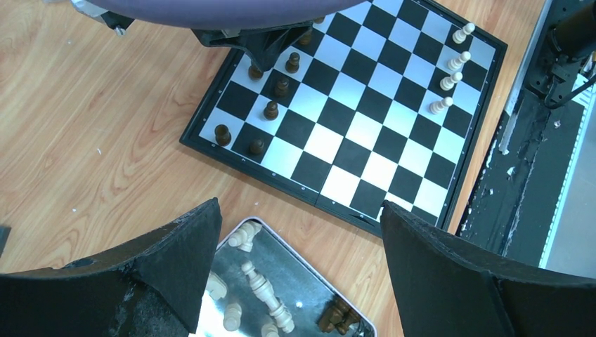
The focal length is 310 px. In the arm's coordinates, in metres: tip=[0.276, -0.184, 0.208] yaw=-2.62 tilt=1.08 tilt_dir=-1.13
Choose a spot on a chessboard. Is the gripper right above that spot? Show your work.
Chessboard: pixel (348, 126)
Going straight down, the gripper lands at: (276, 218)
Error right in the image ≈ 0.080 m
Error up in the image ≈ 0.105 m
Image right, in the arm's axes = (cos(yaw), sin(yaw)) = (cos(-2.62), sin(-2.62)) = (-0.867, -0.498)
Image up, in the arm's axes = (-sin(yaw), cos(yaw)) = (0.498, -0.867)
Move = error right × image right + error up × image up = 0.080 × (-0.867, -0.498) + 0.105 × (0.498, -0.867) = (-0.017, -0.131) m
Target = tip + move = (0.276, -0.184) + (-0.017, -0.131) = (0.259, -0.315) m
Distance to move = √((-0.017)² + (-0.131)²) = 0.132 m
Lined up (within 0.02 m)? 0.132 ≥ 0.02, so no
